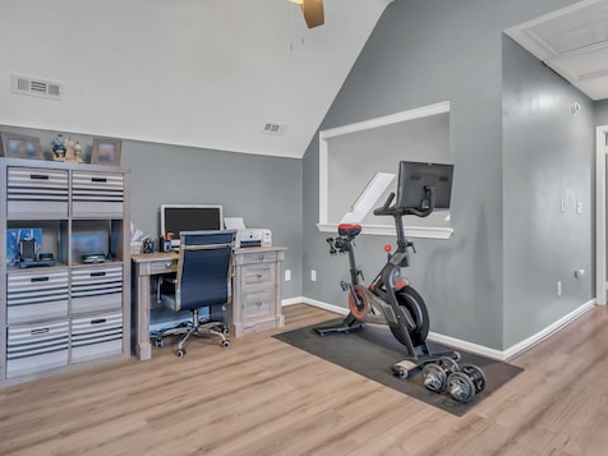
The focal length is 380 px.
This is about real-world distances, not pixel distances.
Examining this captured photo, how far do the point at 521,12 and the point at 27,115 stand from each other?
3888 mm

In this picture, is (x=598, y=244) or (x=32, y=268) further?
(x=598, y=244)

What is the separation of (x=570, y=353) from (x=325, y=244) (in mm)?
2601

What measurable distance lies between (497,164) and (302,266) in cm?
272

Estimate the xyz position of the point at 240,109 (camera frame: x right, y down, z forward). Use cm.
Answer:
(-64, -122, 392)

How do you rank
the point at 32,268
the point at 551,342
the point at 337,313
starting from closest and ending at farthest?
the point at 32,268
the point at 551,342
the point at 337,313

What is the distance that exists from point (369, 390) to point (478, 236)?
1.49 meters

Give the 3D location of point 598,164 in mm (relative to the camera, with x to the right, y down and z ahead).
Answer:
(3550, -771, 4375)

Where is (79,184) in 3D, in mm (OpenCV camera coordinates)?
(-1675, -330, 2947)

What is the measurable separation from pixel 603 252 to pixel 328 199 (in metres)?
3.36

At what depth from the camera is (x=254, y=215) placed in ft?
14.7

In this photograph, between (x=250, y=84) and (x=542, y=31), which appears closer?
(x=542, y=31)

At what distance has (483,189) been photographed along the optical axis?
117 inches

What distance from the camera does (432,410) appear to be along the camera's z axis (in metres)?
2.20

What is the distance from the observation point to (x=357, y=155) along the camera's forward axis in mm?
4981

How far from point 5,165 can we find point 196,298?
5.21ft

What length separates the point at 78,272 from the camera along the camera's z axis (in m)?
2.89

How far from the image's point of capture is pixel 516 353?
9.82ft

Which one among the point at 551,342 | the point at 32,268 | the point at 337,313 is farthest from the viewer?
the point at 337,313

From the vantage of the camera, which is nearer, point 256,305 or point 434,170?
point 434,170

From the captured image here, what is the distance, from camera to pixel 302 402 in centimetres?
235

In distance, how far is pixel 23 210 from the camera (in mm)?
2758

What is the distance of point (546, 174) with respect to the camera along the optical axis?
3404mm
